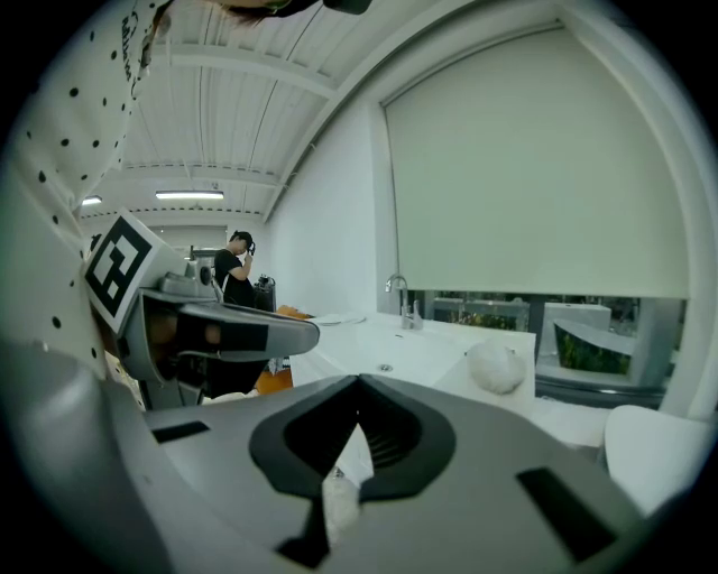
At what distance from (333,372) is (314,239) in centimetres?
150.0

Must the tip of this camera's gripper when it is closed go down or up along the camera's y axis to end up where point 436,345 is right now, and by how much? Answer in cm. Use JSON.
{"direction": "down", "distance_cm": 15.8}

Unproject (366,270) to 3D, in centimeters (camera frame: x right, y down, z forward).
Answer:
(3.3, -11.3, 107.4)

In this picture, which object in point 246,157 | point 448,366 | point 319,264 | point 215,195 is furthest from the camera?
point 215,195

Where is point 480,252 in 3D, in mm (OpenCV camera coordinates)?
(568, -170, 699)

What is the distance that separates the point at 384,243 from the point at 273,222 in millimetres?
3335

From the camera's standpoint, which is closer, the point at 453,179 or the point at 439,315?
the point at 453,179

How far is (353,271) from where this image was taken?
3.847ft

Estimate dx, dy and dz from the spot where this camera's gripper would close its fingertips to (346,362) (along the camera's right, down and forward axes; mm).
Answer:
(-37, 165, 364)

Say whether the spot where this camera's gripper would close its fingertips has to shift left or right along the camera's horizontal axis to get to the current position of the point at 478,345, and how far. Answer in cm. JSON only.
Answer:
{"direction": "right", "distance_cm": 33.1}

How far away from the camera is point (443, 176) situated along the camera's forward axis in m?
0.79

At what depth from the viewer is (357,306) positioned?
1165mm

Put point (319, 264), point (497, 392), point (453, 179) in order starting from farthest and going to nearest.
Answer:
point (319, 264), point (453, 179), point (497, 392)

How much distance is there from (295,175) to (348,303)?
7.467ft

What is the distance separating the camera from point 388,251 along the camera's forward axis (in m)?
1.07

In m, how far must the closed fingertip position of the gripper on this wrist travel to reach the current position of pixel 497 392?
0.38

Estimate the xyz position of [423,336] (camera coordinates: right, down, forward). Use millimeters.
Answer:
(261, 203, 669)

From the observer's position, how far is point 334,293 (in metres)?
1.39

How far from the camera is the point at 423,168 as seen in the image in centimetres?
88.1

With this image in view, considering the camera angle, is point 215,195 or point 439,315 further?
point 215,195

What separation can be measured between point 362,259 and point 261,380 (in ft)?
3.77

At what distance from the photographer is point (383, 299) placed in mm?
1049

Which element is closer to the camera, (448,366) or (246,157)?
(448,366)

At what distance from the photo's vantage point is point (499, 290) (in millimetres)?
640

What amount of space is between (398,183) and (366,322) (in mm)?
951

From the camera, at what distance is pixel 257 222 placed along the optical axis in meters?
3.79

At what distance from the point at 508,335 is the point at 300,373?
3.028ft
